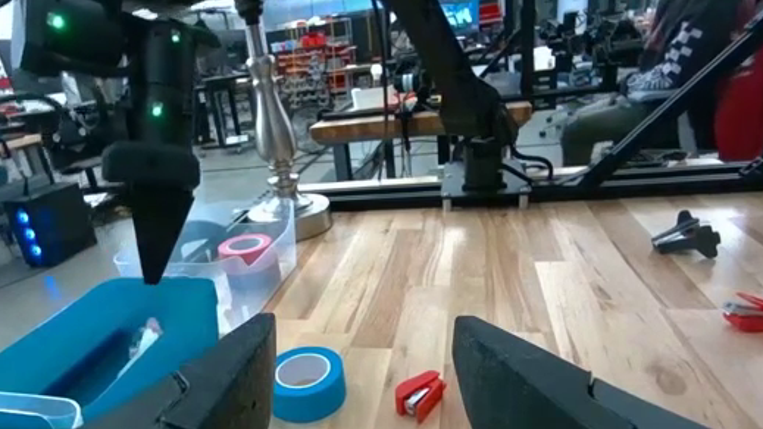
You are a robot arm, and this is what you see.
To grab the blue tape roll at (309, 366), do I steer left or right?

Should be left.

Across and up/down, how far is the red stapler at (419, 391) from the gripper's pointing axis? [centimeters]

In the gripper frame, pointing the fingers straight at the red stapler at (419, 391) calls for a shift of 5.9 centimeters right and 15.3 centimeters down.

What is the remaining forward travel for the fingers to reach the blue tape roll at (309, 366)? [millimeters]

The blue tape roll at (309, 366) is 233 millimeters ahead.

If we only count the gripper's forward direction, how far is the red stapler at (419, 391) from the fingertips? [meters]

Around 0.201 meters to go.

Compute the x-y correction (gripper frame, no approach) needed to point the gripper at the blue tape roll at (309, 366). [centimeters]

Aligning the claw with the blue tape roll at (309, 366) in gripper coordinates takes 2.3 centimeters left and 15.1 centimeters down.

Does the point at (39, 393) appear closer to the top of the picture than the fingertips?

No.

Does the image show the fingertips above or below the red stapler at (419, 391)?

In the image, the fingertips are above the red stapler at (419, 391).

